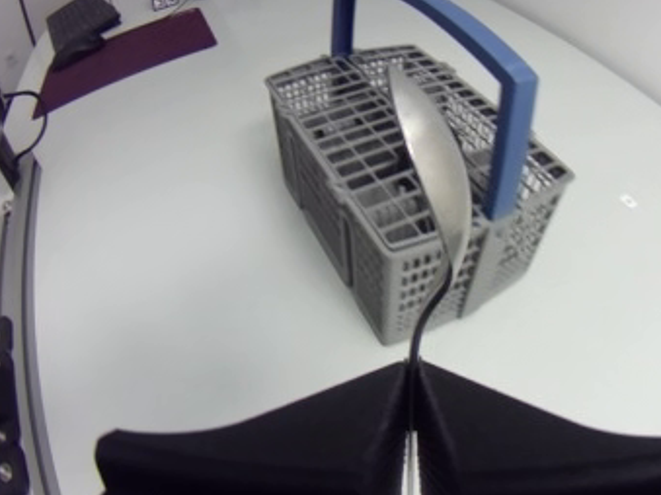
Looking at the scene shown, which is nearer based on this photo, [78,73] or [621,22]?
[621,22]

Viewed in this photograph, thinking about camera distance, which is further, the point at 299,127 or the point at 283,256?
the point at 283,256

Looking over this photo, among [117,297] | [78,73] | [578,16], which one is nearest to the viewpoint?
[117,297]

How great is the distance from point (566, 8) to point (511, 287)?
62.0 cm

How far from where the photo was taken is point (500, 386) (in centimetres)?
29.6

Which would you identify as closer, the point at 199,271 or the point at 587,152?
the point at 199,271

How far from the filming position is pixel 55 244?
424mm

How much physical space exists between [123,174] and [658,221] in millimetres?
609

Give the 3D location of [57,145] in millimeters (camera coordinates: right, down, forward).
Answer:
(-405, -145, 546)

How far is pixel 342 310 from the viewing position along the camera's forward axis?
350 mm

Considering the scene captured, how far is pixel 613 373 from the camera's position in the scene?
28.9 centimetres

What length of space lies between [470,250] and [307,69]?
0.212 meters

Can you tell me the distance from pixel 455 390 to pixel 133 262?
0.386 meters

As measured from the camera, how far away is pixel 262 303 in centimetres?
36.0

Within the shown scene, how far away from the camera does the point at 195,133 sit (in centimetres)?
52.0

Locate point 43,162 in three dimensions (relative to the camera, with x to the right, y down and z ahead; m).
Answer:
(-0.412, -0.117, 0.525)

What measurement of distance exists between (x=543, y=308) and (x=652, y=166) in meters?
0.292

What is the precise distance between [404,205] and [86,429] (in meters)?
0.300

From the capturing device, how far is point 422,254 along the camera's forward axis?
0.241 meters

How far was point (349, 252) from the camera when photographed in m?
0.324

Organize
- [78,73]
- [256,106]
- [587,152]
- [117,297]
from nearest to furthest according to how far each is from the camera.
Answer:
[117,297], [587,152], [256,106], [78,73]

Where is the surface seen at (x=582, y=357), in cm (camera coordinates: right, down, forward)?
(19.5, 8.9, 30.2)

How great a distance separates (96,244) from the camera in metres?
0.418
